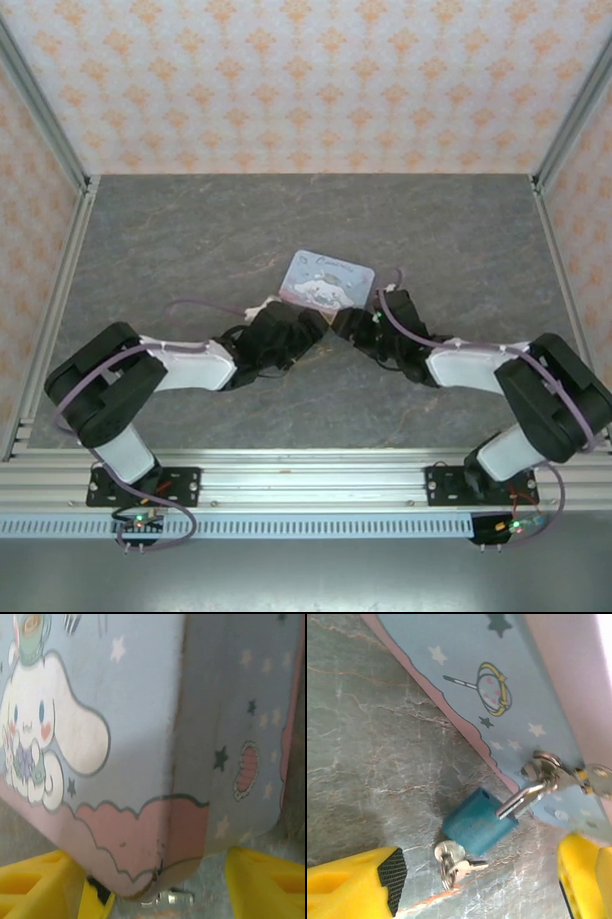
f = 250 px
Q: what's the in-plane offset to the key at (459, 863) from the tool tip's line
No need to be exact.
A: You'd go 2 centimetres left and 3 centimetres down.
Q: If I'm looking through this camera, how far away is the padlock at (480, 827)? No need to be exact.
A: About 11 centimetres.
